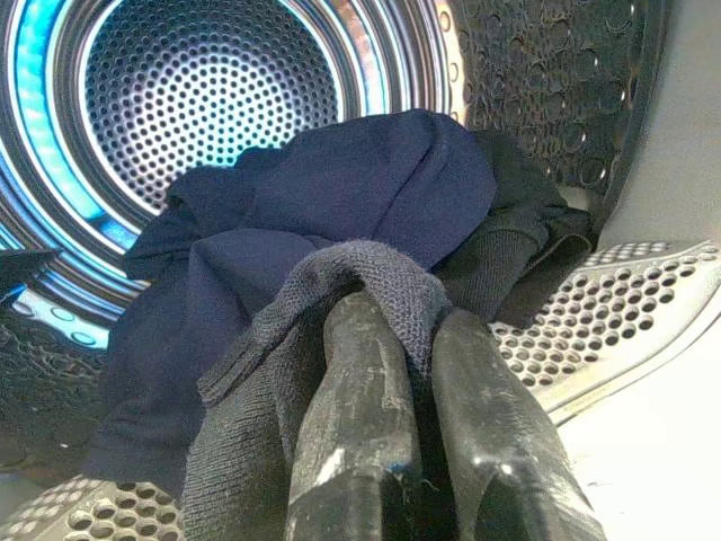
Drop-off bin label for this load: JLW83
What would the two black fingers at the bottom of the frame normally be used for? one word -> Gripping
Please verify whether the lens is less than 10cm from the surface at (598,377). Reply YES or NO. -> NO
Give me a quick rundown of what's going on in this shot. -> A gripper with two worn black fingers is reaching into a laundry machine drum and has a grey knit piece of fabric at its fingertips. Navy and darker fabric is piled up behind it. The back of the drum is shiny metal with a bluish glow, and there are pale perforated panels near the opening.
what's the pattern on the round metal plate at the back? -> Lots of small round holes
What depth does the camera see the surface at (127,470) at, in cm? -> 16
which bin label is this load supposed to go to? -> The load should go to the bin labelled JLW83.
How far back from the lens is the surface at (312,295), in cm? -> 10
